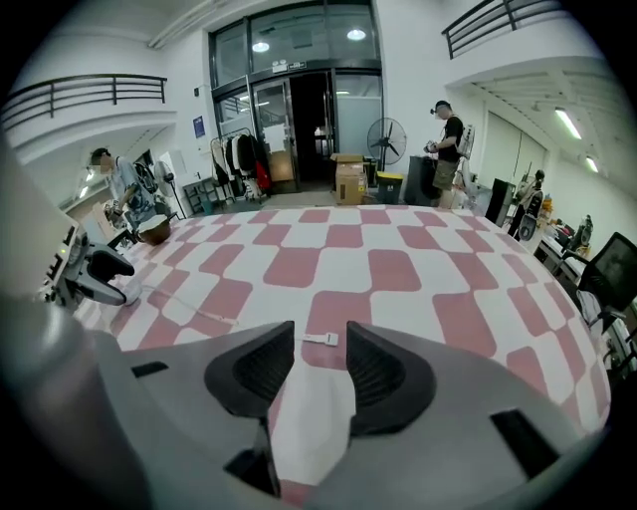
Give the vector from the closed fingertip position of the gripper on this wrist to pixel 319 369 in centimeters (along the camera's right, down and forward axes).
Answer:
(0.8, 4.8, 0.1)

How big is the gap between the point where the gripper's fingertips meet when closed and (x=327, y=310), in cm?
5.2

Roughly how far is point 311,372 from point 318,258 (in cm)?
15.0

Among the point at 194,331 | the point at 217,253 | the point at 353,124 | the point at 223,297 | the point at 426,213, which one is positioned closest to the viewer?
the point at 194,331

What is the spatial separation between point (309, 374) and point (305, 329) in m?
0.043

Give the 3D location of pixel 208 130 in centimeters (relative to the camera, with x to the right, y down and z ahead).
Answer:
(-240.5, -258.6, 232.9)

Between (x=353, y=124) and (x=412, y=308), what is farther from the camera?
(x=353, y=124)

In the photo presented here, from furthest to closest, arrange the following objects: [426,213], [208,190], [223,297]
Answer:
[208,190]
[426,213]
[223,297]

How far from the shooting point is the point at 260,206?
2.872m

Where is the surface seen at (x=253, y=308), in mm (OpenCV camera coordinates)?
(-76, 68, 161)

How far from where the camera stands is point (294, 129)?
258.6cm

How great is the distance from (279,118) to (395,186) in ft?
8.707

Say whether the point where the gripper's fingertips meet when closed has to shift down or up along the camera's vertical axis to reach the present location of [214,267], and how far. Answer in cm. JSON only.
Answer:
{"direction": "up", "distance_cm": 2.3}

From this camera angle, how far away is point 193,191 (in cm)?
300.4

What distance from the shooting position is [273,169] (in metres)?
3.124

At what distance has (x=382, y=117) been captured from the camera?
224.0 centimetres

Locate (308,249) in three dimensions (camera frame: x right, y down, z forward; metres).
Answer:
(-0.018, 0.000, 0.247)

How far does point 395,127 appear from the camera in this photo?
2031 millimetres

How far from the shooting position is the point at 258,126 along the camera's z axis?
255.3 cm

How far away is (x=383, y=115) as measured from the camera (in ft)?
7.163

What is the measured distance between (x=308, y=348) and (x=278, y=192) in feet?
12.312

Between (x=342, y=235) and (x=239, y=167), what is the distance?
125.11 inches

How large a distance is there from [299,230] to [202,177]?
13.843 ft

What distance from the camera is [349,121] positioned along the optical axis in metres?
2.414

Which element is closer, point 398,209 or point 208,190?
point 398,209

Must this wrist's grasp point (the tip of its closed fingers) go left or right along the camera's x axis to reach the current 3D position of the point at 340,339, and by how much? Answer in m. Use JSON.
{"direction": "right", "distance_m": 0.028}

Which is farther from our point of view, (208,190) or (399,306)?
(208,190)
